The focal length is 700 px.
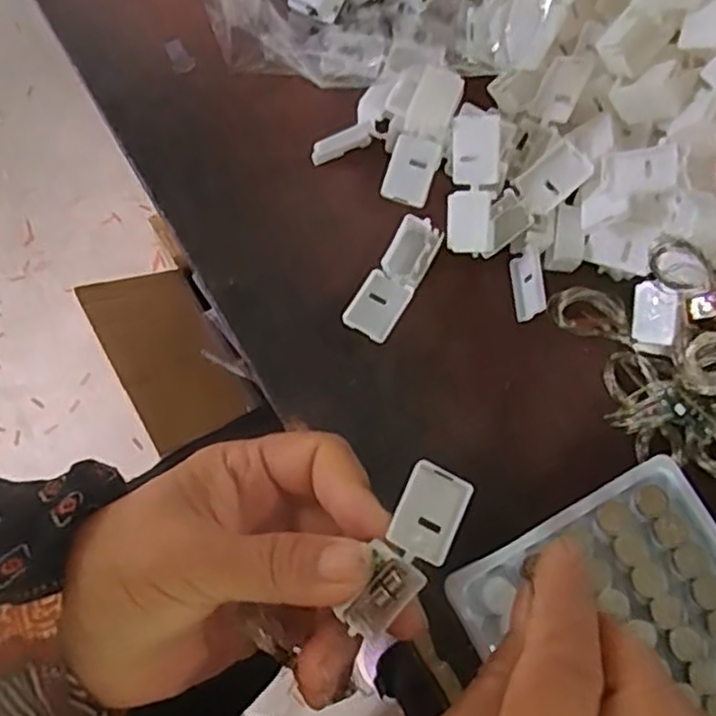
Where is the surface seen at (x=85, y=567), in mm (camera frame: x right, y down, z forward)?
(-83, 64, 213)

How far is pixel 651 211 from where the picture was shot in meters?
0.275

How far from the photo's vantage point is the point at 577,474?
0.920ft

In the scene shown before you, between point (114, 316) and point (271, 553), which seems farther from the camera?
point (114, 316)

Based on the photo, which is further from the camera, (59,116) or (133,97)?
(59,116)

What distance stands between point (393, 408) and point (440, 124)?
0.390ft

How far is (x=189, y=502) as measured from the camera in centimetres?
23.2

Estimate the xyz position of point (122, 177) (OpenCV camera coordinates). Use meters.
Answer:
(-0.362, -0.278, 1.078)

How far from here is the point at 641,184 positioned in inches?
10.58

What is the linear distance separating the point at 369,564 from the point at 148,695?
0.096 metres

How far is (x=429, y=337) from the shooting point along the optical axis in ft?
0.955

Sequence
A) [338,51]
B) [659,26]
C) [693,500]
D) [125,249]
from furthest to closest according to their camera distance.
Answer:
[125,249] > [338,51] > [659,26] > [693,500]

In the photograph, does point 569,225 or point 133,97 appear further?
point 133,97

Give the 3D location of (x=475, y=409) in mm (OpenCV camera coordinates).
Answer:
(48, 21, 285)

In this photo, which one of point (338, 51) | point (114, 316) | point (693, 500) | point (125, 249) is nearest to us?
point (693, 500)

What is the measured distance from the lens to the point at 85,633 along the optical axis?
0.213m

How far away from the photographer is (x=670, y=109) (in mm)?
274

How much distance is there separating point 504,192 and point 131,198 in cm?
89.8

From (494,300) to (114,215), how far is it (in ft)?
2.978

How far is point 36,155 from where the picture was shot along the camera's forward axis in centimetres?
109.0

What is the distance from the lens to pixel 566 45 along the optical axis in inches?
12.08

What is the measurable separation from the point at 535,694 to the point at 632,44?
24.4cm

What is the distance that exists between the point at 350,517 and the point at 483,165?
15.5 centimetres
